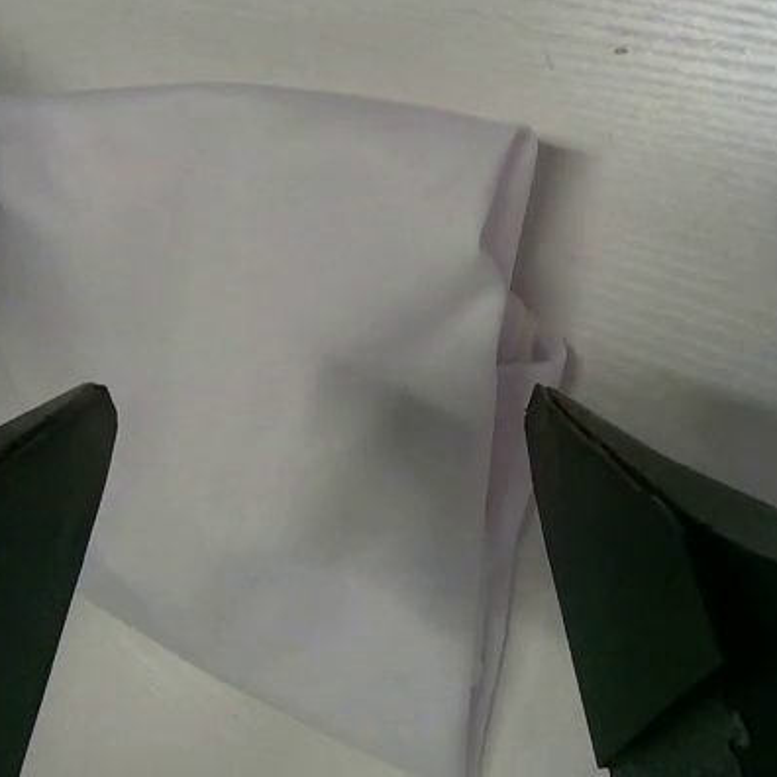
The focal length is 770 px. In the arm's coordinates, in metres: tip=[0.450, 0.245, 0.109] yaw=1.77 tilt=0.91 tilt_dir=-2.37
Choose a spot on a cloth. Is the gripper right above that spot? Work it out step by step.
Cloth: pixel (283, 432)
Spot straight below the gripper: (502, 338)
Offset right in the picture ~ -0.071 m
Offset up in the picture ~ -0.038 m
Picture right, in the arm's axes = (cos(yaw), sin(yaw)) = (cos(1.77), sin(1.77)) = (-0.198, 0.980)
Picture up, in the arm's axes = (-sin(yaw), cos(yaw)) = (-0.980, -0.198)
Move = offset right * picture right + offset up * picture up = -0.071 * (-0.198, 0.980) + (-0.038) * (-0.980, -0.198) = (0.051, -0.062) m
New position = tip + move = (0.450, 0.245) + (0.051, -0.062) = (0.501, 0.183) m
Length of the move = sqrt(0.051**2 + (-0.062)**2) = 0.080 m
Lined up (within 0.02 m)? 0.080 >= 0.02, so no
